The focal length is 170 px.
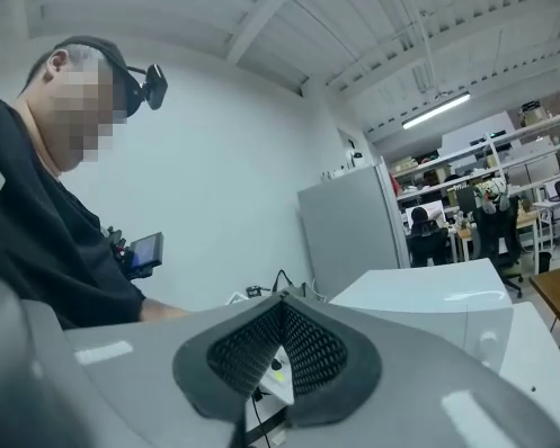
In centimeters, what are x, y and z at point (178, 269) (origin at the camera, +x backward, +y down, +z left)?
(-68.2, 20.2, 44.2)

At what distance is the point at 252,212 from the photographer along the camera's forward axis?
3.210 feet

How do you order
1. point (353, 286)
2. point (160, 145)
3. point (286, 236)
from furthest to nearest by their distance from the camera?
point (286, 236), point (160, 145), point (353, 286)

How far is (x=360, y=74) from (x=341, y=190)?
1.798 meters

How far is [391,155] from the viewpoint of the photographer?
307.6 cm

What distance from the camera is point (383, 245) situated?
759 millimetres

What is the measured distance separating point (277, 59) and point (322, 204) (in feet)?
4.958

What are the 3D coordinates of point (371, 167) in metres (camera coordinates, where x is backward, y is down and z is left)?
(-0.766, -0.284, -0.458)

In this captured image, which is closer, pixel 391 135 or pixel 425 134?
pixel 425 134

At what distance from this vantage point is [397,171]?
8.080 ft

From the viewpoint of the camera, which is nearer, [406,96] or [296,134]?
[296,134]

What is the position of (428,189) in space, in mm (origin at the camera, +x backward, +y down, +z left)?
(-2153, -525, -2371)

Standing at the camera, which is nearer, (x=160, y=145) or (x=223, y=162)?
(x=160, y=145)

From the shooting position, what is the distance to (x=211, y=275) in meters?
0.768

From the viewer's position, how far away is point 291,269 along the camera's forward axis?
1.066m

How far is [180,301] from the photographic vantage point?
2.156 ft

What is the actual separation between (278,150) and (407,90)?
7.792 ft

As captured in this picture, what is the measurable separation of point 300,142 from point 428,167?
241.5cm

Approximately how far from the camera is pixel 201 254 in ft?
2.487

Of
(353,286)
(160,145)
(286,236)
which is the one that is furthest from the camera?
(286,236)

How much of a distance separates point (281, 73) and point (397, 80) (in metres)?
1.573

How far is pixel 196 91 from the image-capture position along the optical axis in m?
0.858

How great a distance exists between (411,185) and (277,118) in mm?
2799
